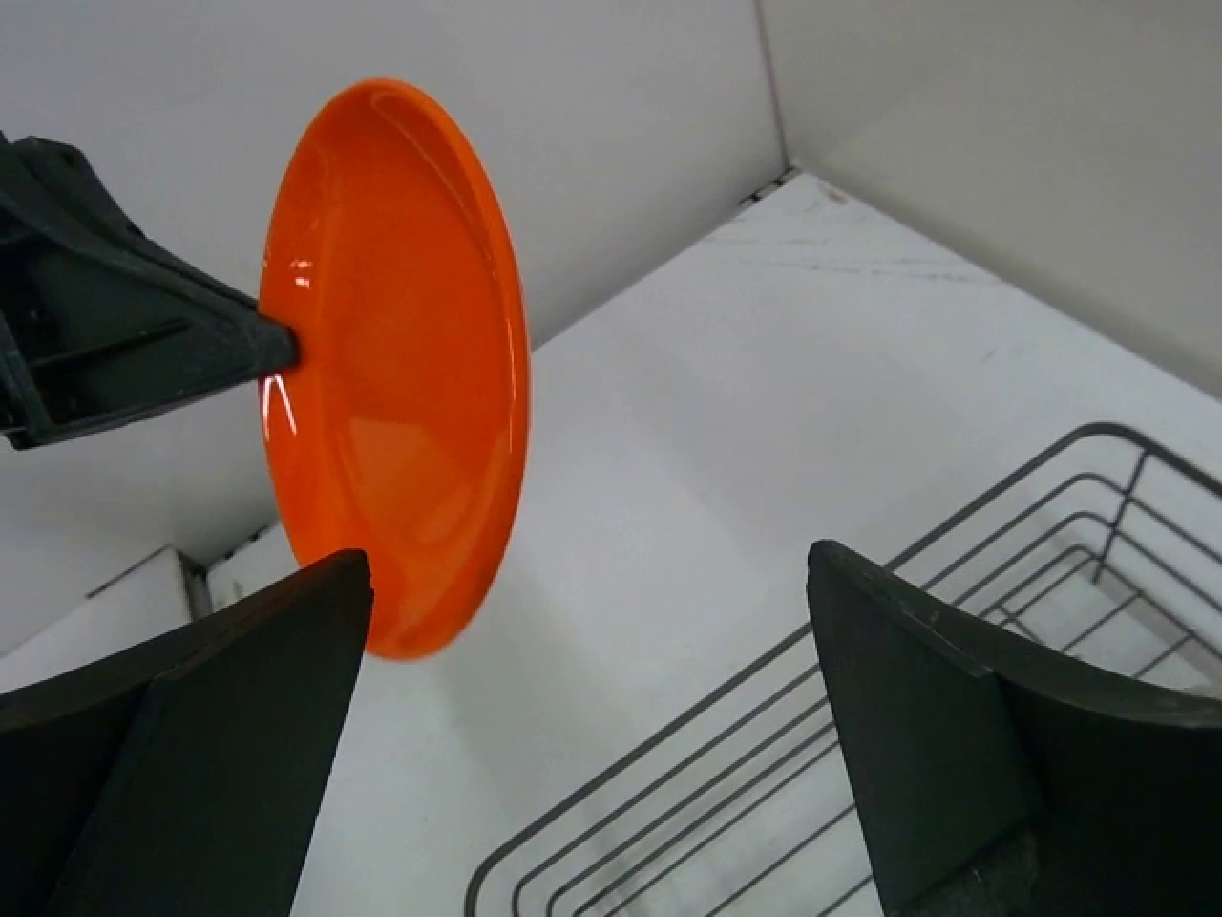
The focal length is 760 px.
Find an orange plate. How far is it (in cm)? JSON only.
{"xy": [396, 421], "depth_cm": 22.9}
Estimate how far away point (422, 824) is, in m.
0.496
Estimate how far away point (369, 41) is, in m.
0.541
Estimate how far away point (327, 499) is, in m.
0.246
